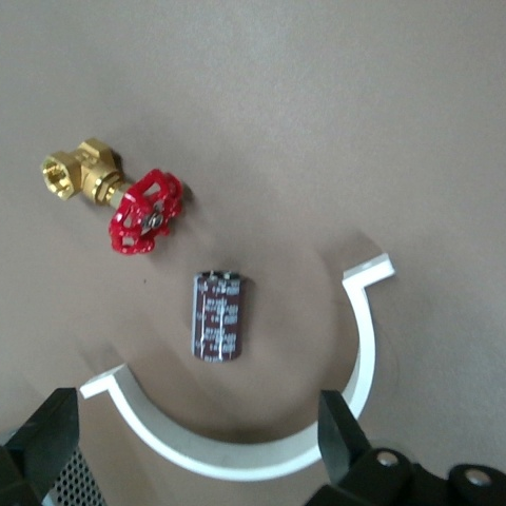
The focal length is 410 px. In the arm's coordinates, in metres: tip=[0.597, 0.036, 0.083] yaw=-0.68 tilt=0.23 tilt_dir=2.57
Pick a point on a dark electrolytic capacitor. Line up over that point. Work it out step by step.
Dark electrolytic capacitor: pixel (221, 314)
Where the gripper would land: (230, 356)
Gap right in the picture ≈ -0.003 m
Gap up in the picture ≈ 0.025 m
Picture right, in the arm's axes = (cos(yaw), sin(yaw)) = (cos(-0.68), sin(-0.68)) = (0.778, -0.629)
Picture up, in the arm's axes = (-sin(yaw), cos(yaw)) = (0.629, 0.778)
Move = gap right × picture right + gap up × picture up = -0.003 × (0.778, -0.629) + 0.025 × (0.629, 0.778) = (0.013, 0.021) m
New position = tip + move = (0.597, 0.036) + (0.013, 0.021) = (0.610, 0.057) m
Distance to move = √(0.013² + 0.021²) = 0.025 m
Lined up already (within 0.02 m)? 0.025 ≥ 0.02, so no
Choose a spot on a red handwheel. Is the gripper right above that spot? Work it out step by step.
Red handwheel: pixel (154, 220)
Where the gripper would land: (230, 356)
Gap right in the picture ≈ -0.039 m
Gap up in the picture ≈ 0.075 m
Picture right, in the arm's axes = (cos(yaw), sin(yaw)) = (cos(-0.68), sin(-0.68)) = (0.778, -0.629)
Picture up, in the arm's axes = (-sin(yaw), cos(yaw)) = (0.629, 0.778)
Move = gap right × picture right + gap up × picture up = -0.039 × (0.778, -0.629) + 0.075 × (0.629, 0.778) = (0.017, 0.083) m
New position = tip + move = (0.597, 0.036) + (0.017, 0.083) = (0.614, 0.119) m
Distance to move = √(0.017² + 0.083²) = 0.085 m
Lined up (within 0.02 m)? 0.085 ≥ 0.02, so no
